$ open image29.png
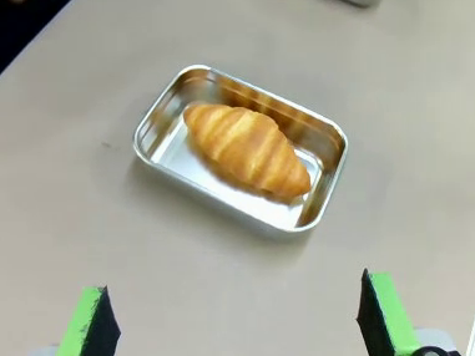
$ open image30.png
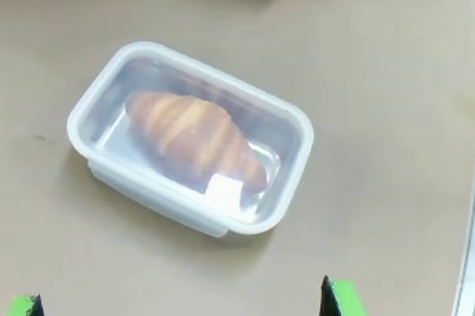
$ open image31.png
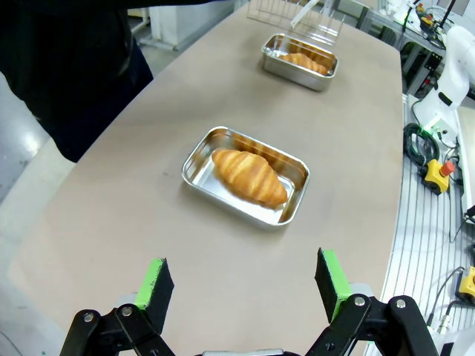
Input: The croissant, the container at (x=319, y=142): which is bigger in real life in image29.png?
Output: container
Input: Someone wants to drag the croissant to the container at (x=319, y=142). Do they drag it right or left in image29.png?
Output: right
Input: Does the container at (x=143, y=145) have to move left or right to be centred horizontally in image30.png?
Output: right
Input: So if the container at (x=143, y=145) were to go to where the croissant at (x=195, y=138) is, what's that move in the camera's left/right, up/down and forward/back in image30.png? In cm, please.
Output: 5.0 to the right, 0.6 up and 0.3 back
